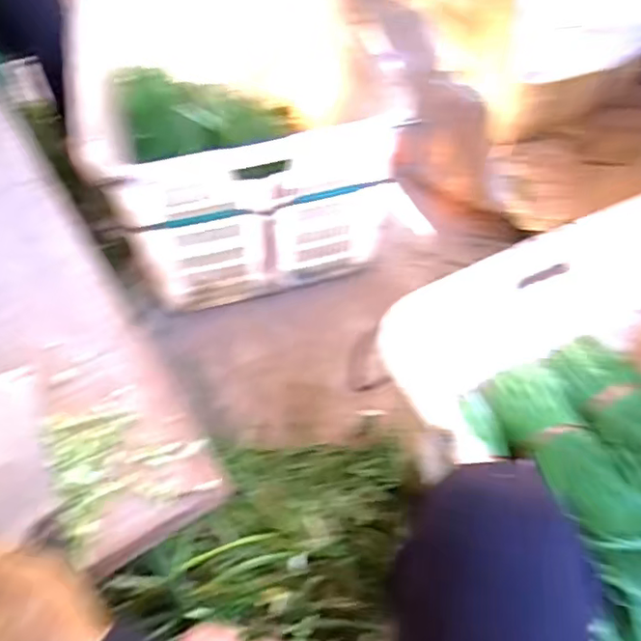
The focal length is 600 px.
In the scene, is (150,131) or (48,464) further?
(150,131)

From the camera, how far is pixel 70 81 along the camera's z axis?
90.3 centimetres

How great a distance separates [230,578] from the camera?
2.089 feet

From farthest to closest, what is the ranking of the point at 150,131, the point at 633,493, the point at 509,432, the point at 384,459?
the point at 150,131, the point at 384,459, the point at 509,432, the point at 633,493

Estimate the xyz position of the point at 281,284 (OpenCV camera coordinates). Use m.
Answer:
(-0.069, -0.064, 1.047)

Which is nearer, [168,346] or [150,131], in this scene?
[168,346]

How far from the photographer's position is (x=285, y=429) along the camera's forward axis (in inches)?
36.76

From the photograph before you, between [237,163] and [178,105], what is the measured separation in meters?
0.420

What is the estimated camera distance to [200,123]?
1.193m

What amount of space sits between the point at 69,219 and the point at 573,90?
1.053 meters

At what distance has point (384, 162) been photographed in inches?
35.69

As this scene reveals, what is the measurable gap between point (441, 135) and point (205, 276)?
19.12 inches

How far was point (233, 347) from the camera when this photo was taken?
1047 millimetres

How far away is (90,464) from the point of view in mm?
487

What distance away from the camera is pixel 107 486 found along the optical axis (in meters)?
0.478

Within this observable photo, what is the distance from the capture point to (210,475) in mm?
494

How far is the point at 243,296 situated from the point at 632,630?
2.363ft

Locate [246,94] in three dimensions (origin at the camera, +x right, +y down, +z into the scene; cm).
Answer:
(-16.5, -50.6, 132.0)

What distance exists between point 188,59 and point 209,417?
836mm

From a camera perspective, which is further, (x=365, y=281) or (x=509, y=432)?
(x=365, y=281)

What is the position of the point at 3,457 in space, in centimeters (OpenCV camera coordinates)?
(-26.3, 11.3, 48.9)

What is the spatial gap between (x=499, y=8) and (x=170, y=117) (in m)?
0.676

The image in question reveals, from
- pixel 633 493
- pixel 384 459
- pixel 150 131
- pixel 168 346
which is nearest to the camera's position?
pixel 633 493
